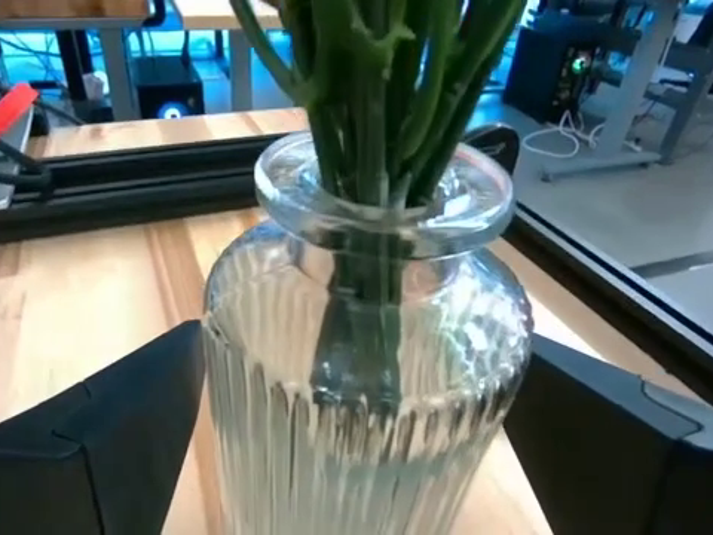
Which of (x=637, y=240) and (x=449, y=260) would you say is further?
(x=637, y=240)

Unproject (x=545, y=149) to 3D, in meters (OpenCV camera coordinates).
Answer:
(1.002, -0.630, 2.659)

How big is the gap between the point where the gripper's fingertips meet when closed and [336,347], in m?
0.034

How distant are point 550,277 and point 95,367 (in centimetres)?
23.8

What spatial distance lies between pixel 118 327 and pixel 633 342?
0.802 feet

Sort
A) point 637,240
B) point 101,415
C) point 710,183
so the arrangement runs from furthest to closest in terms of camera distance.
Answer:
point 710,183
point 637,240
point 101,415

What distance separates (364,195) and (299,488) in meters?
0.054

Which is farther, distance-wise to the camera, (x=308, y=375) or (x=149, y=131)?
(x=149, y=131)

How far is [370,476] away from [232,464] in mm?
32

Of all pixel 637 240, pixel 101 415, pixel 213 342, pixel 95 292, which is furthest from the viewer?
pixel 637 240

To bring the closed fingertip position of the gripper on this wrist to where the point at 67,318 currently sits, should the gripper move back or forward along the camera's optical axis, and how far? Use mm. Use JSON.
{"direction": "forward", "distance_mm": 107}

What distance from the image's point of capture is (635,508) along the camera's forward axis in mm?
70

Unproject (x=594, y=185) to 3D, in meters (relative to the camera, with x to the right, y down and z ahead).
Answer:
(1.130, -0.394, 2.399)

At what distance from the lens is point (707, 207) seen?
90.42 inches

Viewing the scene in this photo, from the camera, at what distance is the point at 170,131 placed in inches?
16.25

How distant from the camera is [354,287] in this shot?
7.6 cm

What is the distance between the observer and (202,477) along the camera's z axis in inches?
6.41

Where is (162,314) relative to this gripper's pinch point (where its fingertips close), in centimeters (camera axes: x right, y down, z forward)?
(-9.4, 0.5, 11.6)

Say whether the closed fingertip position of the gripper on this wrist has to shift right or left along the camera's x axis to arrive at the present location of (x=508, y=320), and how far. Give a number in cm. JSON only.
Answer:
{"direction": "right", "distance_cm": 2.6}

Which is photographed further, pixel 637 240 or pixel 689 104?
pixel 689 104

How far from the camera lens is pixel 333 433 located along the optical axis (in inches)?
3.07

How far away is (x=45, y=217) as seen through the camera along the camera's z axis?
0.265 m

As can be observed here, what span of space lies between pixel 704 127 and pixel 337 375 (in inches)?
135.80

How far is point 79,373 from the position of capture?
0.629 ft

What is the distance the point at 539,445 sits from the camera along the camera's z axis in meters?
0.090

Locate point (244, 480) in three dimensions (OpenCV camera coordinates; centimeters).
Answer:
(-2.3, 4.3, 9.6)
